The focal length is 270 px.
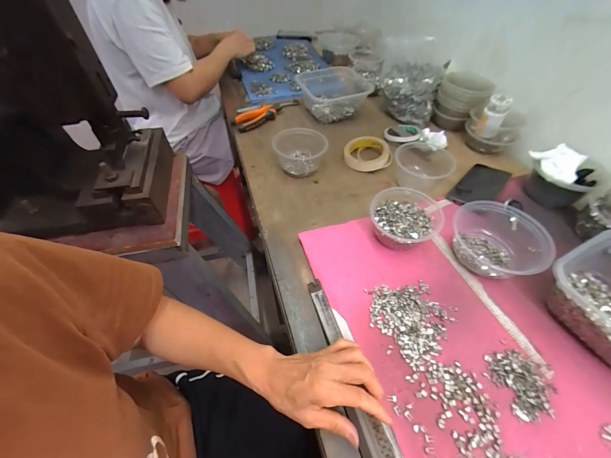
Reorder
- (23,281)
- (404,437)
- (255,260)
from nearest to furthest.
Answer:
(23,281), (404,437), (255,260)

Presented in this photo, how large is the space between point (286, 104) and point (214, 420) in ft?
2.474

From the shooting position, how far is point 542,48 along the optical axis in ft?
1.846

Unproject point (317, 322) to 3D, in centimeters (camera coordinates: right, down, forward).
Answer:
(1.7, 13.3, 38.5)

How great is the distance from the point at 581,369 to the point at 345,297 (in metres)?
0.312

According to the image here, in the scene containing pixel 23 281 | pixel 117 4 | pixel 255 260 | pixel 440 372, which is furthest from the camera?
pixel 255 260

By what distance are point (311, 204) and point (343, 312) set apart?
0.745 ft

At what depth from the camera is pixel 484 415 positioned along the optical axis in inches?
12.28

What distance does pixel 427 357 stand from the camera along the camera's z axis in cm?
35.2

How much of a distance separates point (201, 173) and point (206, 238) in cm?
34.2

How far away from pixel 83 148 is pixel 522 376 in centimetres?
86.9

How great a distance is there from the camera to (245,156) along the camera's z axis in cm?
63.4

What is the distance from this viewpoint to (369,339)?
0.368 metres

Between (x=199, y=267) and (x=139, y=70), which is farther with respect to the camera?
(x=139, y=70)

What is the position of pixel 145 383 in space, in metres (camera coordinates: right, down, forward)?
(-0.249, 0.240, 0.421)

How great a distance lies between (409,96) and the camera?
0.676 meters

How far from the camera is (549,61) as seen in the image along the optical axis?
0.584 m

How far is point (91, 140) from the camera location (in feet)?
1.890

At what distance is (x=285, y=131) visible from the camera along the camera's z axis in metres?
0.593

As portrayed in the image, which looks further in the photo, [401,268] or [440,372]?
[401,268]

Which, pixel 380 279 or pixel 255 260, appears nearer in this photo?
pixel 380 279

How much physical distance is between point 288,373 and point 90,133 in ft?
1.977

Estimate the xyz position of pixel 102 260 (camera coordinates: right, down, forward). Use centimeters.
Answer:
(-21.2, 3.3, 28.2)
